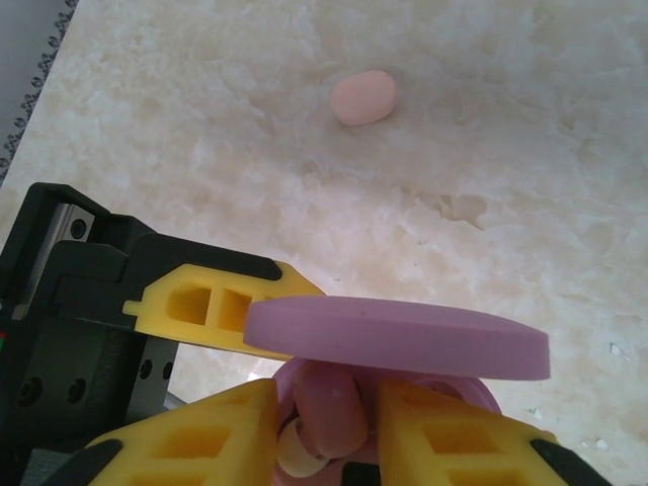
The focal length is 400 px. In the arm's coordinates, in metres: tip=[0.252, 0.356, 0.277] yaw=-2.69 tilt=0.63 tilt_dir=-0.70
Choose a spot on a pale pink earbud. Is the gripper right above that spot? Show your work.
Pale pink earbud: at (332, 413)
Where the gripper would land: (326, 397)
Gap right in the picture ≈ 0.004 m
Gap up in the picture ≈ -0.002 m
Picture right, in the arm's axes = (cos(yaw), sin(yaw)) = (cos(-2.69), sin(-2.69)) = (-0.900, -0.436)
Picture up, in the arm's axes = (-sin(yaw), cos(yaw)) = (0.436, -0.900)
Move = gap right × picture right + gap up × picture up = 0.004 × (-0.900, -0.436) + (-0.002) × (0.436, -0.900) = (-0.004, 0.000) m
Target = tip + move = (0.252, 0.356) + (-0.004, 0.000) = (0.248, 0.356) m
Distance to move = √((-0.004)² + 0.000²) = 0.004 m
Lined up (within 0.02 m)? 0.004 < 0.02, so yes
